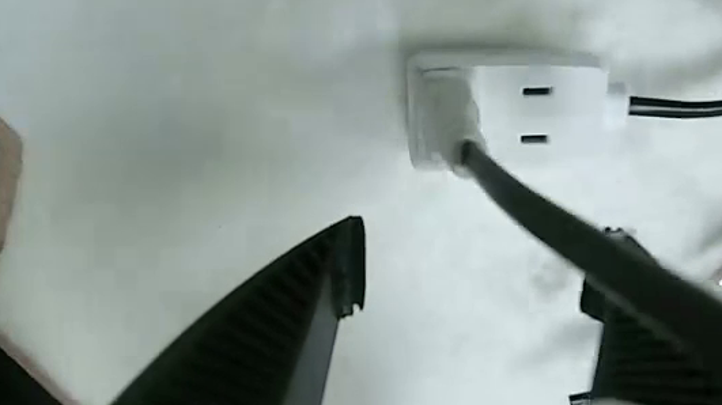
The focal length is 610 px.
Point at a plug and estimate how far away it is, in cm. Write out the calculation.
Pixel: (539, 106)
Edge pixels: (408, 110), (627, 110)
Span in the image = 627 - 408 = 219 px
Real span ~ 5.6 cm
Depth = focal length * real span / span in the image = 610 * 5.6 / 219 = 15.6 cm
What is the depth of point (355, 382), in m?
0.19
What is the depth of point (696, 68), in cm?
16.3
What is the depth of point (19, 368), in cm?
18.6
